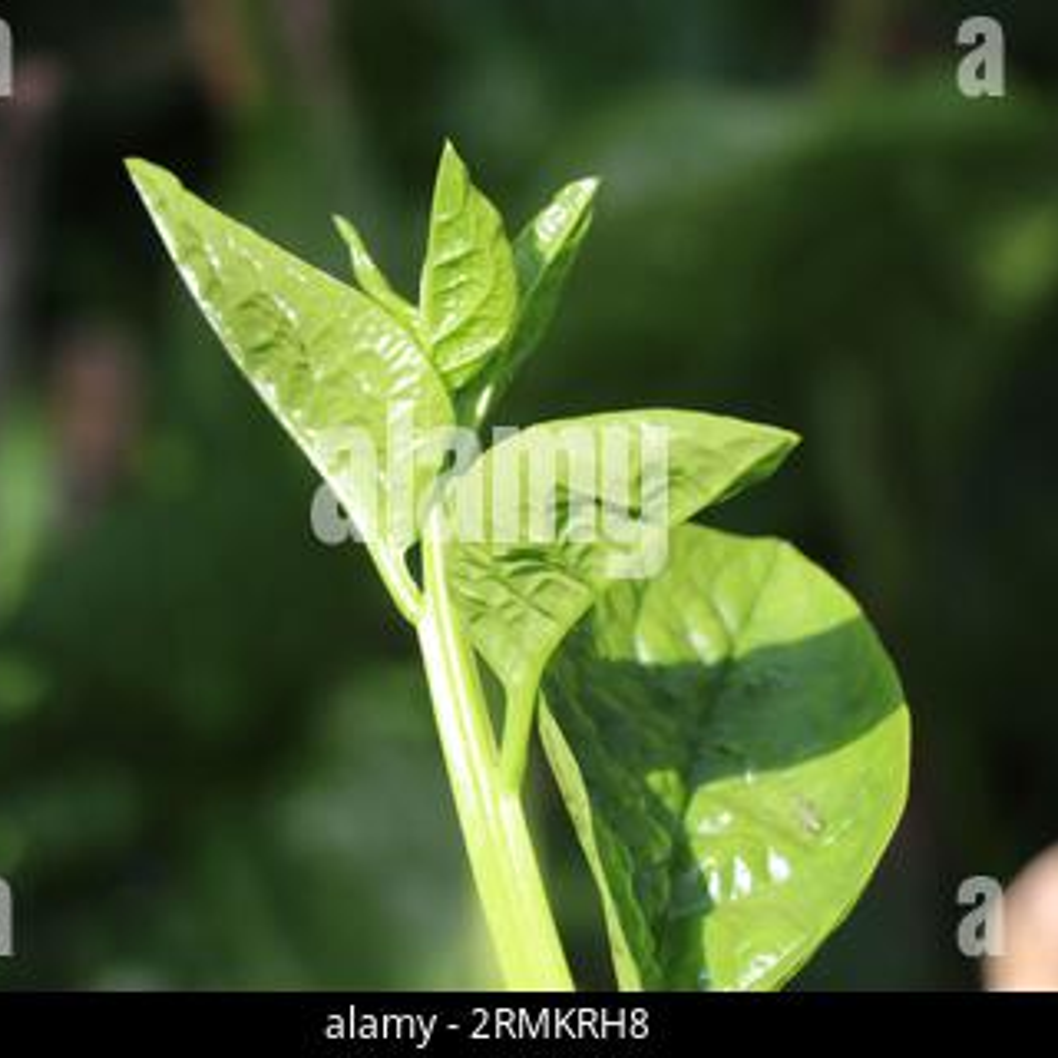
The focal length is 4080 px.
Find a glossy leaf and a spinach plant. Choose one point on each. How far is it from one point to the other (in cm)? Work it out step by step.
Glossy leaf: at (725, 762), depth ≈ 68.4 cm
Spinach plant: at (573, 616), depth ≈ 62.1 cm
Difference across the image ≈ 3.7 cm
Depth difference = 68.4 − 62.1 = 6.3 cm
Straight-line distance = √(difference across the image² + depth difference²) = √(3.7² + 6.3²) = 7.3 cm
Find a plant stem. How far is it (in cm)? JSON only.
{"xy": [484, 795], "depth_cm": 59.8}
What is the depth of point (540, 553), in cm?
61.6
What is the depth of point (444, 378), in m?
0.627
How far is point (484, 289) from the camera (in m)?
0.623
